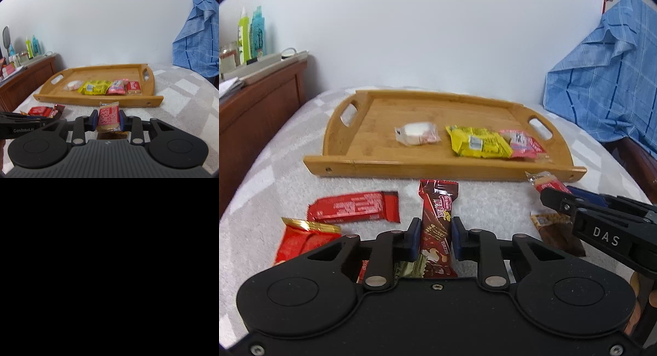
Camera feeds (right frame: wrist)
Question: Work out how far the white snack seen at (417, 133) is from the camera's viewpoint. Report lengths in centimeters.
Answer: 26.9 centimeters

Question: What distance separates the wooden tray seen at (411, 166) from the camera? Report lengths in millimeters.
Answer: 218 millimeters

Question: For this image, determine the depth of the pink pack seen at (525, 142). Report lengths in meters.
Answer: 0.272 meters

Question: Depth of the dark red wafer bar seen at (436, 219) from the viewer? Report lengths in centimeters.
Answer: 15.4 centimeters

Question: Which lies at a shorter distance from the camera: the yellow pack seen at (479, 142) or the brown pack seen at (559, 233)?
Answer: The brown pack

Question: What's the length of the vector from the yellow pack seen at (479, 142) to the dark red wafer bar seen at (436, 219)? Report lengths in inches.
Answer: 5.5 inches

